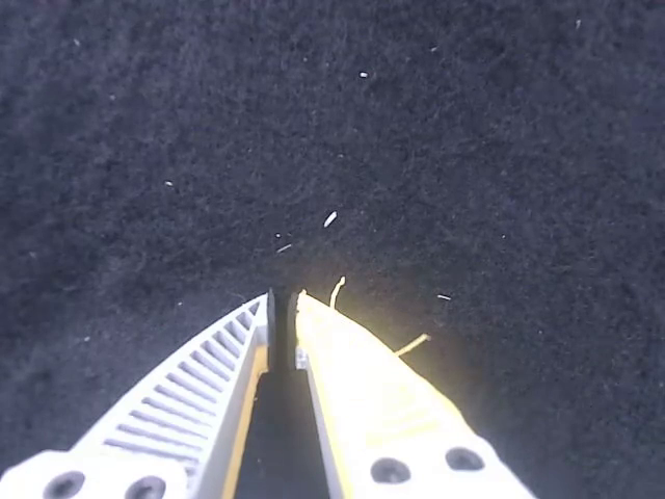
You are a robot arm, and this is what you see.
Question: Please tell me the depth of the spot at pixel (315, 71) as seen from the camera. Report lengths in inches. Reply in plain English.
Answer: In camera coordinates, the spot at pixel (315, 71) has a depth of 5.2 inches.

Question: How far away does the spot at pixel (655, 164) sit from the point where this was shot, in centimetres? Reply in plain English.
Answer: From the viewpoint of this photo, the spot at pixel (655, 164) is 13.7 centimetres away.

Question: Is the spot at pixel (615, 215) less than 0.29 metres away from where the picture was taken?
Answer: Yes.

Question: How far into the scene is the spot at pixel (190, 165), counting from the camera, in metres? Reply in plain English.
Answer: From where the picture was taken, the spot at pixel (190, 165) is about 0.131 metres away.

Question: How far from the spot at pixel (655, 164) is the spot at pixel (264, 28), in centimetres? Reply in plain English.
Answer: From the spot at pixel (264, 28) to the spot at pixel (655, 164) it is 11.8 centimetres.

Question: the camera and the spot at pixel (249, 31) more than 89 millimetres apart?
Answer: Yes.

